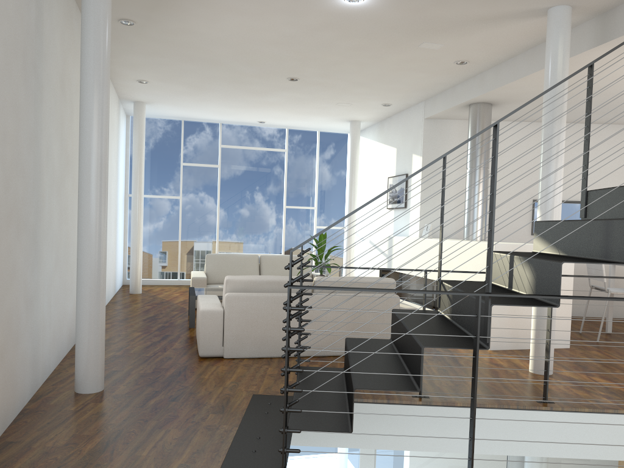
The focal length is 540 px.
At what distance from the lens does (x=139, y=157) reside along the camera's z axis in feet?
22.2

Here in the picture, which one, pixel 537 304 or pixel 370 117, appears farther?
pixel 370 117

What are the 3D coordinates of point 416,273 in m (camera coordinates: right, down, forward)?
(1.07, 0.26, 5.56)

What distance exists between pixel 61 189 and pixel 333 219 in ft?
18.0

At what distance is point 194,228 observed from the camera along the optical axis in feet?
26.2

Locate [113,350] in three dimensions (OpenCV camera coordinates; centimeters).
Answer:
(-141, 72, 384)

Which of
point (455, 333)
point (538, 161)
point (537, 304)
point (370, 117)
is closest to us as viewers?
point (537, 304)

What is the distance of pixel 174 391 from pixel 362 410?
1032mm

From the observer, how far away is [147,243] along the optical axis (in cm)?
783

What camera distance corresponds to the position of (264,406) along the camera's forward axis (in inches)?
109

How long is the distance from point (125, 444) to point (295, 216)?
630 cm

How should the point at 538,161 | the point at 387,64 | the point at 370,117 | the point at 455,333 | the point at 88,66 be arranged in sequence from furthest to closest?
the point at 370,117 → the point at 538,161 → the point at 387,64 → the point at 88,66 → the point at 455,333

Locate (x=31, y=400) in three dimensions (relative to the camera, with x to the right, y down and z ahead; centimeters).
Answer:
(-141, 77, 272)

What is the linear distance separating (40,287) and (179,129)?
536 cm

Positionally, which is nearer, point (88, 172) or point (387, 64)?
point (88, 172)

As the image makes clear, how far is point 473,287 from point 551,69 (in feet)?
6.01

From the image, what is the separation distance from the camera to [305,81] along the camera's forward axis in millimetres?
5513

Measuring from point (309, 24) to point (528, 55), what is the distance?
180 centimetres

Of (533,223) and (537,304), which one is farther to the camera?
(533,223)

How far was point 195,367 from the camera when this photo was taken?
3.45m

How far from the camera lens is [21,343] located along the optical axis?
101 inches

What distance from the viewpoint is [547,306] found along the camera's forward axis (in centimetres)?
198

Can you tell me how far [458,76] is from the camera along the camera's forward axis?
16.9 feet
